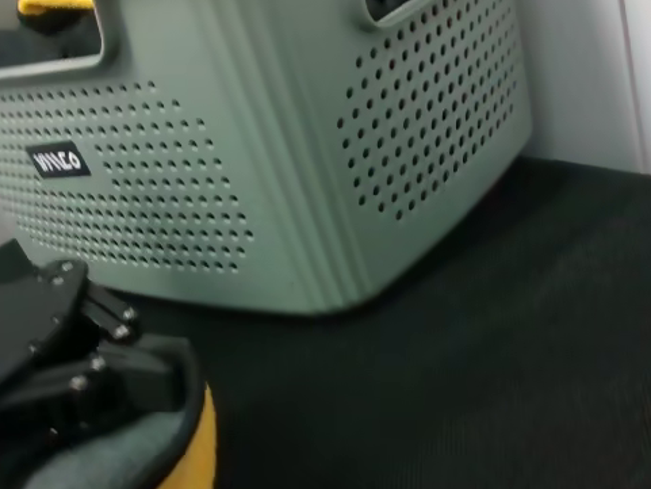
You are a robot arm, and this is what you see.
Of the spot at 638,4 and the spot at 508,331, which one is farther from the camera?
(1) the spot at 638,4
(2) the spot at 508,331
1
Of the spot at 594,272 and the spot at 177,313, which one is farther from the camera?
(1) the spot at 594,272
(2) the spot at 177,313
2
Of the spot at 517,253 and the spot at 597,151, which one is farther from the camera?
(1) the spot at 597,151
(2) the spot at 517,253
1
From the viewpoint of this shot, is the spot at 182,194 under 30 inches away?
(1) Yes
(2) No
1
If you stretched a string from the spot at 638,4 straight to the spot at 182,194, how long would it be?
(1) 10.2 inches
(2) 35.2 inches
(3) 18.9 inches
1
